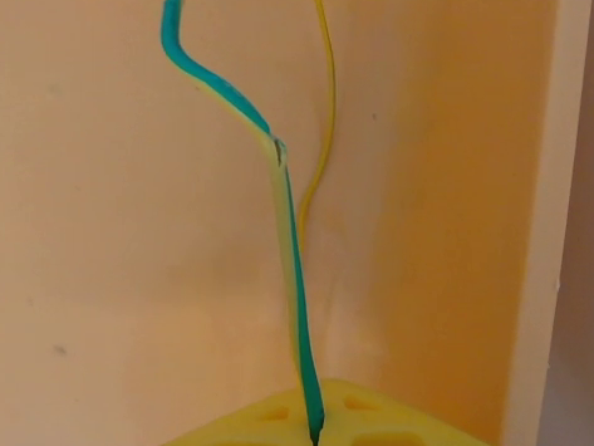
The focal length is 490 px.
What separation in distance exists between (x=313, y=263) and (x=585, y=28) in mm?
93

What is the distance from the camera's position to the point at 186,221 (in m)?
0.15

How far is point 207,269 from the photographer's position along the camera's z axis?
0.15 meters

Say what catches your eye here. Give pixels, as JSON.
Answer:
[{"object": "green-and-yellow cable", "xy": [281, 235]}, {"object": "thin yellow strand", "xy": [332, 81]}]

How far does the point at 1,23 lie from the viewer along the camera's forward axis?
0.15m

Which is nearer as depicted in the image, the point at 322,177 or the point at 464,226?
the point at 464,226

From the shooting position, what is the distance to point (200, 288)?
14.8 centimetres

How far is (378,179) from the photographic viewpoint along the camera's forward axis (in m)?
0.15

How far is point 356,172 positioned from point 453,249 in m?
0.05

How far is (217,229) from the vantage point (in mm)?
151

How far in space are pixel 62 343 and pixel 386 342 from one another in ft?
0.31

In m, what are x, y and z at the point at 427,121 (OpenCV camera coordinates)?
(0.040, -0.031, 0.149)

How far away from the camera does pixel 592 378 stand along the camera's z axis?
0.522ft

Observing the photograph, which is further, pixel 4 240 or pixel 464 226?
pixel 4 240

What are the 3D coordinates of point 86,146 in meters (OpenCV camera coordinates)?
(-0.064, -0.023, 0.151)

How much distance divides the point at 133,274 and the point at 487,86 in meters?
0.11

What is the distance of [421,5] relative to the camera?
158mm

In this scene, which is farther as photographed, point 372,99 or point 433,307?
point 372,99
